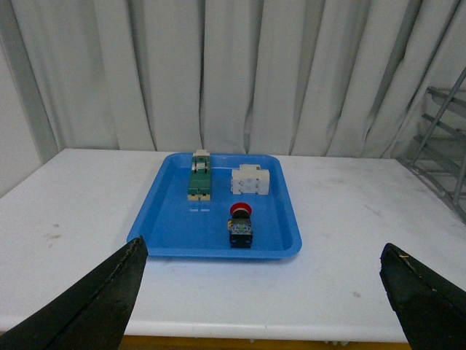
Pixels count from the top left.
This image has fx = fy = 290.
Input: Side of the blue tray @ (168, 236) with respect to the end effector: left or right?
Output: left
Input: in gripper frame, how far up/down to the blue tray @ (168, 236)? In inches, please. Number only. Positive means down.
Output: 10.0
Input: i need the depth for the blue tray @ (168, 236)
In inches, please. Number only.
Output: 19.0
